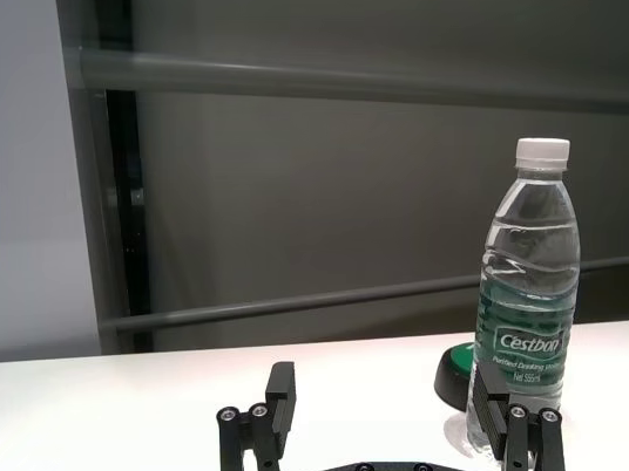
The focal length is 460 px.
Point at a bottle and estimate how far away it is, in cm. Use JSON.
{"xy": [531, 258], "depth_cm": 28.8}
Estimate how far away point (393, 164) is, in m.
0.971
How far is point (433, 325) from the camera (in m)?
1.121
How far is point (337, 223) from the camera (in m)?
0.955
